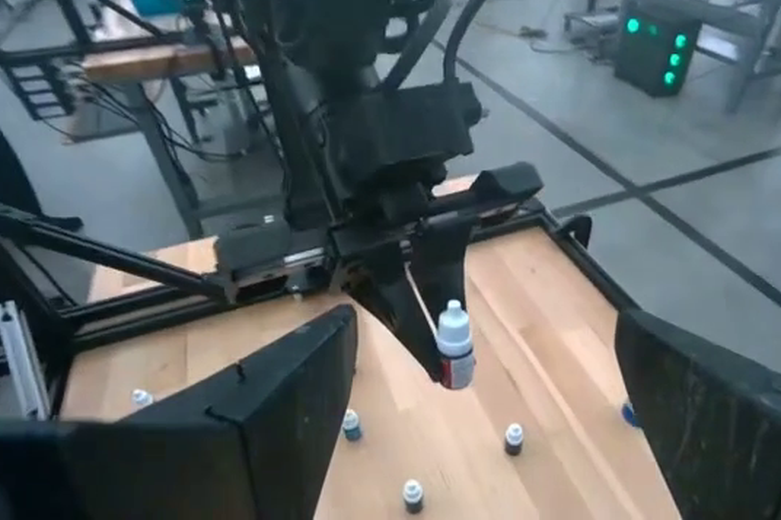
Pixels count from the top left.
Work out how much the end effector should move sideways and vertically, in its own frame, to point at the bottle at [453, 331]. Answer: Left 0.7 centimetres, then down 5.6 centimetres
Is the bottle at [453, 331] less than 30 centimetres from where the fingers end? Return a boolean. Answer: True
